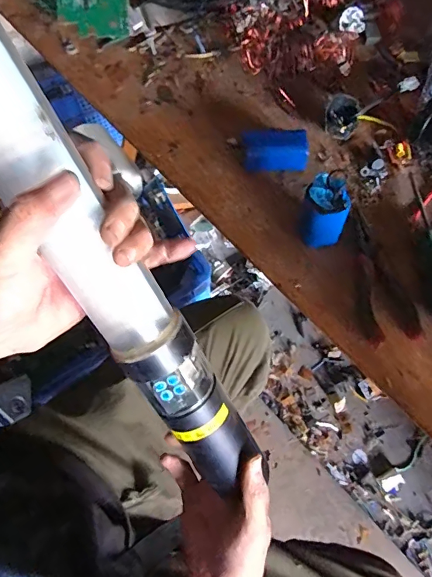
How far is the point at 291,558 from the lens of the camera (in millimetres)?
535

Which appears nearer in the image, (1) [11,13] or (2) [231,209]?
(2) [231,209]

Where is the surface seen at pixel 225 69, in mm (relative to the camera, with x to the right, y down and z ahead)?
(14, -287, 569)

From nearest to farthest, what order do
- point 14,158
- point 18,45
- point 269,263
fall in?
1. point 14,158
2. point 269,263
3. point 18,45

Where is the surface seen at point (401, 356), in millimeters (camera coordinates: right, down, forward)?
(169, 62, 388)

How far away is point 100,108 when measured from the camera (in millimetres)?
554

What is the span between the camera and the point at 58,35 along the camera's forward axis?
61.5 centimetres

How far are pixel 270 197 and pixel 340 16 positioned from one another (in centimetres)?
28.2

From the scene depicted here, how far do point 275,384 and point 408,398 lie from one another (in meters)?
0.743

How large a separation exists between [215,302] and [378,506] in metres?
0.696

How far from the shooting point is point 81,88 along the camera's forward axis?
557 millimetres

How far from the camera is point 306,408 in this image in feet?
3.561

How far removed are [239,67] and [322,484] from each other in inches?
35.09

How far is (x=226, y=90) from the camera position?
546 millimetres

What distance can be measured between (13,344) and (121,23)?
489mm

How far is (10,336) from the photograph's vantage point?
27.2cm

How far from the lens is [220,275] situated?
125.9 cm

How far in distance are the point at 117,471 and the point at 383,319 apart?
35.8 cm

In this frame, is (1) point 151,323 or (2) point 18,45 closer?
(1) point 151,323

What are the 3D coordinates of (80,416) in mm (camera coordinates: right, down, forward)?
(-164, 157, 530)

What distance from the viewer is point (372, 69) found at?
54.5 centimetres

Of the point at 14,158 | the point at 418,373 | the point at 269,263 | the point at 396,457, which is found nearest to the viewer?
the point at 14,158

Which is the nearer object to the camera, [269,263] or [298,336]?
[269,263]
